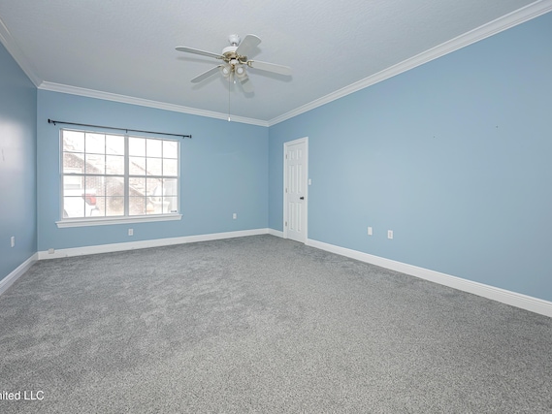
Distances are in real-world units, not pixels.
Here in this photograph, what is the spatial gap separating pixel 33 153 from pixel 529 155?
5858 millimetres

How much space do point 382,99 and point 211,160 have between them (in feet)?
11.0

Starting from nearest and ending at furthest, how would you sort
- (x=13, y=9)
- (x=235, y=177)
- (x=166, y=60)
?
1. (x=13, y=9)
2. (x=166, y=60)
3. (x=235, y=177)

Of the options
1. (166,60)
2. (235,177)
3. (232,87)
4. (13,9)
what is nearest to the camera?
(13,9)

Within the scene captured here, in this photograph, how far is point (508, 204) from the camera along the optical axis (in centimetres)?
249

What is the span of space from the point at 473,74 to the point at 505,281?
2083 mm

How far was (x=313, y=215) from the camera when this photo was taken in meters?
4.87

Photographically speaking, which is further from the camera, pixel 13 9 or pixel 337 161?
pixel 337 161

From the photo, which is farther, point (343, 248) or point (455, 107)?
point (343, 248)

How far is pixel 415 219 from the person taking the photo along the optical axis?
3.28 meters

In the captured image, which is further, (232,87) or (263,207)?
(263,207)

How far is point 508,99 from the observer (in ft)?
8.13

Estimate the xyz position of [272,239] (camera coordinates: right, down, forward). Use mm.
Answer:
(-83, 689, 5437)

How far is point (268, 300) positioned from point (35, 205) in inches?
149

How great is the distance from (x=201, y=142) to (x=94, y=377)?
442cm

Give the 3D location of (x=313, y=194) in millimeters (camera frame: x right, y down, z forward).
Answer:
(703, -234, 4863)

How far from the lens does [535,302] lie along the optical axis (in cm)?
235

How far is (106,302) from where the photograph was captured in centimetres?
244

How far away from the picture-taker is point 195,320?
83.9 inches

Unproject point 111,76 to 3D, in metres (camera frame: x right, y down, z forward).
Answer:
(-2.30, -1.83, 3.59)

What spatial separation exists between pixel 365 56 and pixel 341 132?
4.20 feet

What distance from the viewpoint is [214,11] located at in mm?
2308

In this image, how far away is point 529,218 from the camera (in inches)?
93.8
